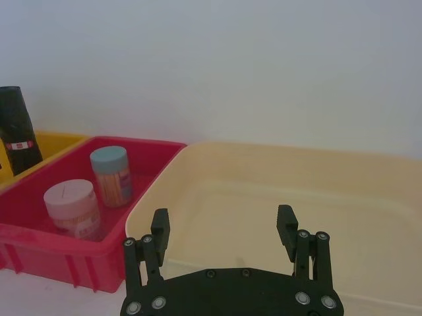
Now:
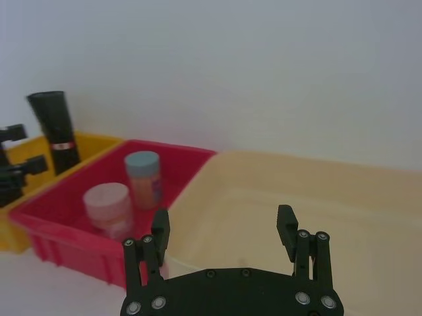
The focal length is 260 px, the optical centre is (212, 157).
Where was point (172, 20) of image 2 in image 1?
[133, 8]
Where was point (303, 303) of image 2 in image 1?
on the gripper
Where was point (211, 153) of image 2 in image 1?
[182, 146]
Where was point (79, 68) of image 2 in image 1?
[35, 61]
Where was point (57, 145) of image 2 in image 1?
[14, 144]
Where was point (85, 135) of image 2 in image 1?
[46, 132]
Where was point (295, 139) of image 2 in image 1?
[263, 128]
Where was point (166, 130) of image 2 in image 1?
[133, 124]
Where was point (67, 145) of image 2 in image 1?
[26, 144]
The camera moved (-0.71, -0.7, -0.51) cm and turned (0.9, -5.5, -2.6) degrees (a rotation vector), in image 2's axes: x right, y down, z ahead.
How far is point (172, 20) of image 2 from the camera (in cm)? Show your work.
Match in image 1: (133, 8)
Lens distortion: small
With the camera's turn undone = (133, 8) rotated by (-0.9, 5.5, 2.6) degrees = (167, 14)
Parallax in y = 14 - 20 = -6 px, too small to triangulate
Estimated depth ~ 39.2 cm
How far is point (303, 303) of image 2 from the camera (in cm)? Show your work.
Match in image 1: it moves with the camera, so can't triangulate
Estimated depth ~ 9.4 cm
